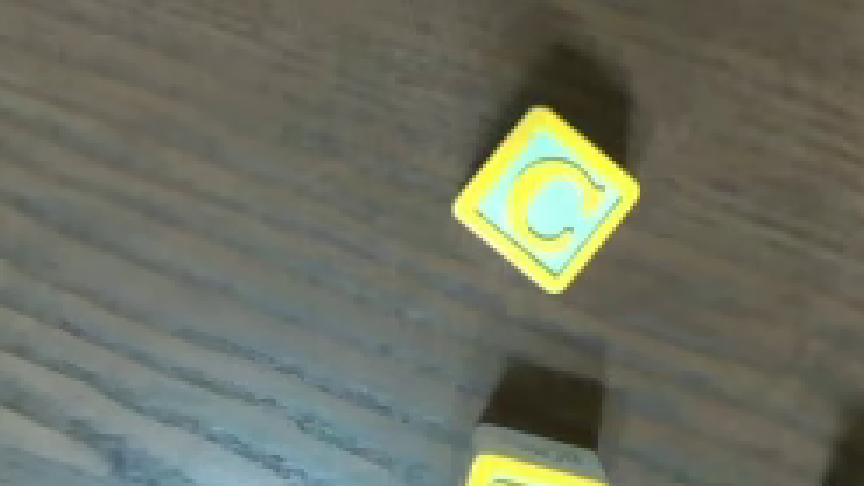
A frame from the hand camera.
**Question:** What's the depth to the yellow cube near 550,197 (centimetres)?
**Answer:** Close to 24.1 centimetres.

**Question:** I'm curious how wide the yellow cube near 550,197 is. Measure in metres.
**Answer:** Roughly 0.030 metres.

